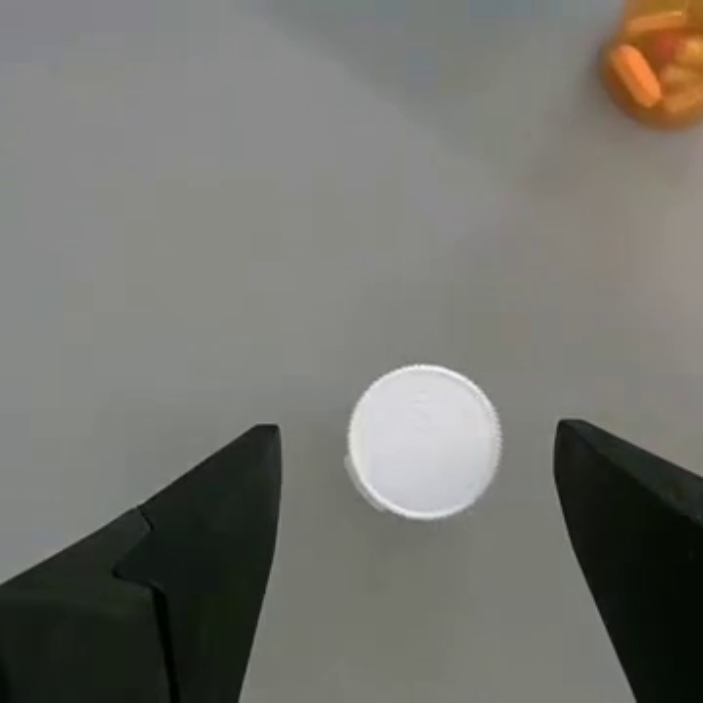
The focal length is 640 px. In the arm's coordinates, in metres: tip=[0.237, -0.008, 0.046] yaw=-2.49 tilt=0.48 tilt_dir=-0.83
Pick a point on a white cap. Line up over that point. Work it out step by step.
White cap: pixel (422, 444)
Spot straight below the gripper: (433, 455)
Gap right in the picture ~ -0.002 m
Gap up in the picture ~ 0.002 m
Picture right, in the arm's axes = (cos(yaw), sin(yaw)) = (cos(-2.49), sin(-2.49)) = (-0.795, -0.606)
Picture up, in the arm's axes = (-sin(yaw), cos(yaw)) = (0.606, -0.795)
Move = gap right * picture right + gap up * picture up = -0.002 * (-0.795, -0.606) + 0.002 * (0.606, -0.795) = (0.003, 0.000) m
Target = tip + move = (0.237, -0.008) + (0.003, 0.000) = (0.240, -0.008) m
Length of the move = sqrt(0.003**2 + 0.000**2) = 0.003 m
Already lined up (within 0.02 m)? 0.003 < 0.02, so yes
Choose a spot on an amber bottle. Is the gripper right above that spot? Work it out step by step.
Amber bottle: pixel (688, 47)
Spot straight below the gripper: (433, 455)
Gap right in the picture ~ 0.068 m
Gap up in the picture ~ 0.101 m
Picture right, in the arm's axes = (cos(yaw), sin(yaw)) = (cos(-2.49), sin(-2.49)) = (-0.795, -0.606)
Picture up, in the arm's axes = (-sin(yaw), cos(yaw)) = (0.606, -0.795)
Move = gap right * picture right + gap up * picture up = 0.068 * (-0.795, -0.606) + 0.101 * (0.606, -0.795) = (0.007, -0.122) m
Target = tip + move = (0.237, -0.008) + (0.007, -0.122) = (0.244, -0.130) m
Length of the move = sqrt(0.007**2 + (-0.122)**2) = 0.122 m
Lined up (within 0.02 m)? 0.122 >= 0.02, so no
